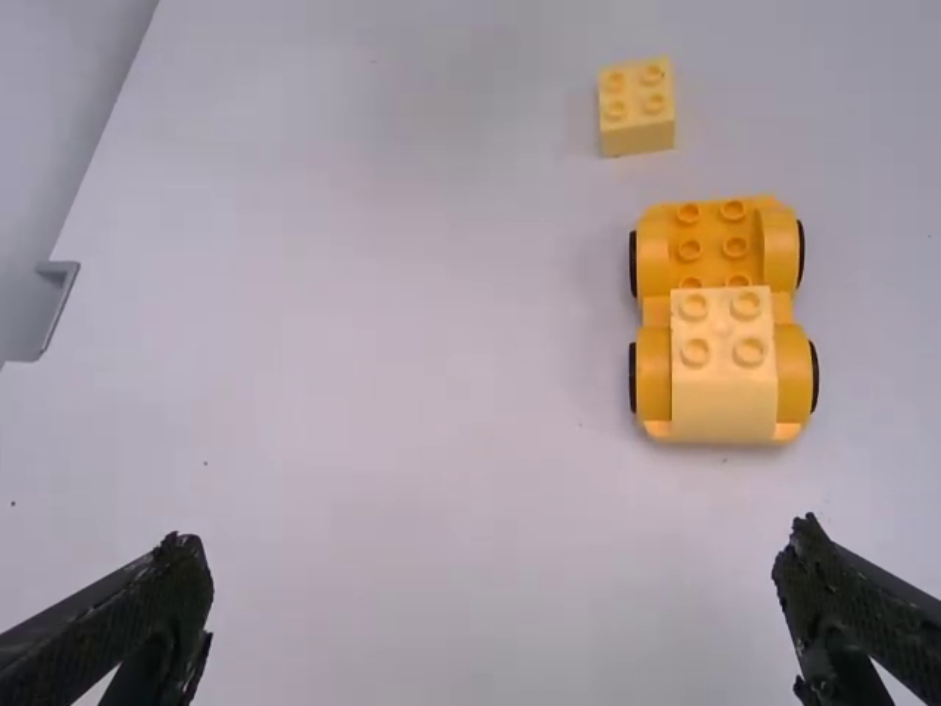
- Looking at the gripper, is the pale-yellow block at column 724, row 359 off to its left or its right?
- right
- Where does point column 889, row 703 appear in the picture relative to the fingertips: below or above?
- below
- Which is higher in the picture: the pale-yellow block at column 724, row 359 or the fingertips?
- the pale-yellow block at column 724, row 359
